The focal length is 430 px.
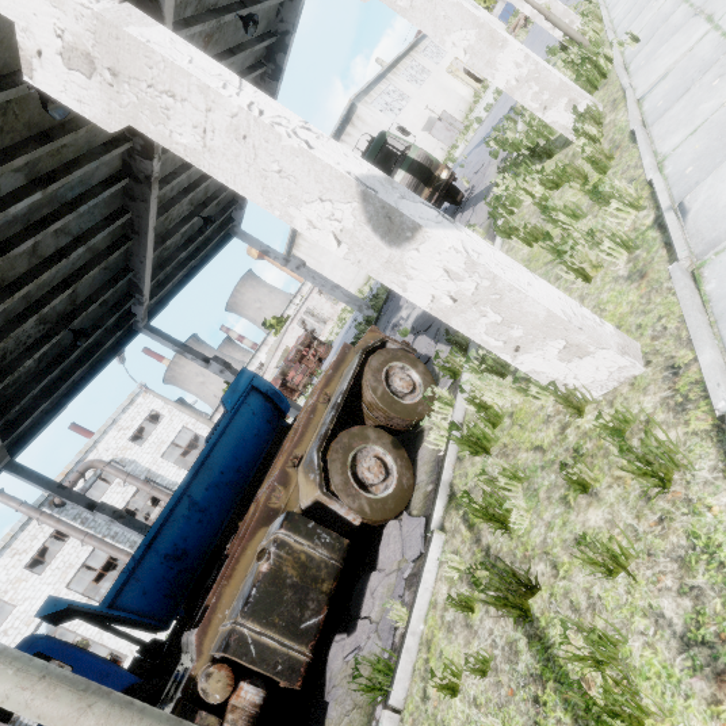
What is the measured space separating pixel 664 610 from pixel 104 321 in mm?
15269

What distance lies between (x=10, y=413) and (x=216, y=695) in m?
10.9

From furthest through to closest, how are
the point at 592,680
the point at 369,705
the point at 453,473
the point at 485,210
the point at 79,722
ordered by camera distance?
1. the point at 485,210
2. the point at 453,473
3. the point at 369,705
4. the point at 592,680
5. the point at 79,722

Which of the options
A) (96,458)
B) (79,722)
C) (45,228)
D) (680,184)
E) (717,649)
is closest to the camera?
(79,722)

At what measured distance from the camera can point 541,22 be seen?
1181 cm

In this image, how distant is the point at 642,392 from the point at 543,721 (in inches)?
84.8

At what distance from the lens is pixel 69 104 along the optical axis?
3109mm

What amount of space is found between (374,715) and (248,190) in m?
4.59

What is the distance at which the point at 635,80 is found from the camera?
621 centimetres

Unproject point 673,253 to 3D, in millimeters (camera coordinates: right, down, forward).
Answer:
(2575, -903, 3573)

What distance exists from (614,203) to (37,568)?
147ft

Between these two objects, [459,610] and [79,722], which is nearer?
[79,722]

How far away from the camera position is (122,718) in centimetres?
107

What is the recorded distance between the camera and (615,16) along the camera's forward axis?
380 inches

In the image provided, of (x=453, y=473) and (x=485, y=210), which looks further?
(x=485, y=210)

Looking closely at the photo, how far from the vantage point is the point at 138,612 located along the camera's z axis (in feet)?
26.0

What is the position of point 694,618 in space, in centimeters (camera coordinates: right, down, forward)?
(157, 121, 205)

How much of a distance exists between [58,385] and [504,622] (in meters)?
14.3

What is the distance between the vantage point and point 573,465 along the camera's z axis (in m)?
3.32

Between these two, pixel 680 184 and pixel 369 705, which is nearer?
pixel 369 705

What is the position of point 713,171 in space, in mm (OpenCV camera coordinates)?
(2993, -1637, 3682)

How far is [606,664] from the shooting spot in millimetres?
2287

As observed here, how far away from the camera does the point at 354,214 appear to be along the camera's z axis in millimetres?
3011
